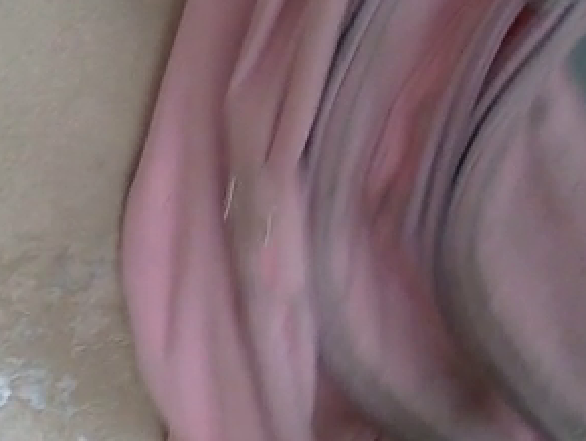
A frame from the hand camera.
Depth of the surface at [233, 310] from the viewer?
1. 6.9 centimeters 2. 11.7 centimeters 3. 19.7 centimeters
3
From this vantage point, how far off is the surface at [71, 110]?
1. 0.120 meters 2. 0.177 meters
2
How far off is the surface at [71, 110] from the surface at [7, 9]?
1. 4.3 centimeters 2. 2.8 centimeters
2
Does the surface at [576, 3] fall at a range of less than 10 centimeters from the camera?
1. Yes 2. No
2
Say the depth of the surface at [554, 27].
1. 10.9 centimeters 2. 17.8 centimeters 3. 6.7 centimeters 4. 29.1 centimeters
2
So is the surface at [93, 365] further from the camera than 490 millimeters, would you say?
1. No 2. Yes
1
